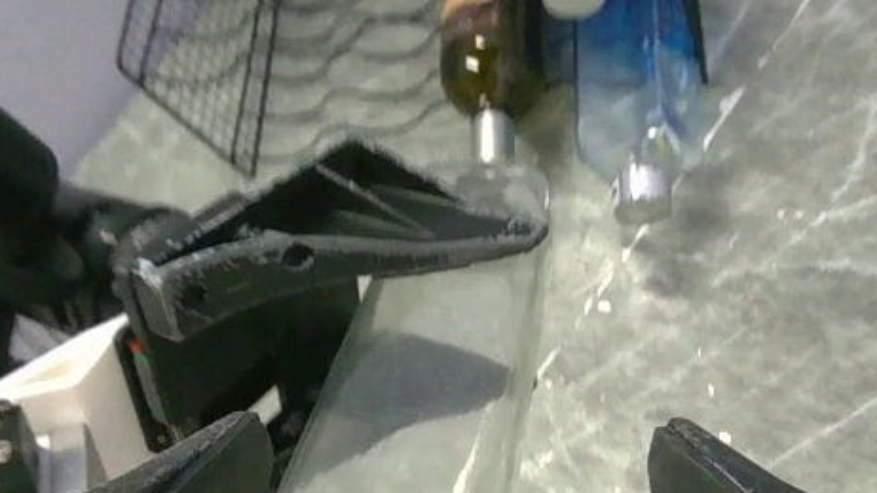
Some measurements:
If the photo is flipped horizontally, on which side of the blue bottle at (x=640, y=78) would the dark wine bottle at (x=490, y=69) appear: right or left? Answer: right
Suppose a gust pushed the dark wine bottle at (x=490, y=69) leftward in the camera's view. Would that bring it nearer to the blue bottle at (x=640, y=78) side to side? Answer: no
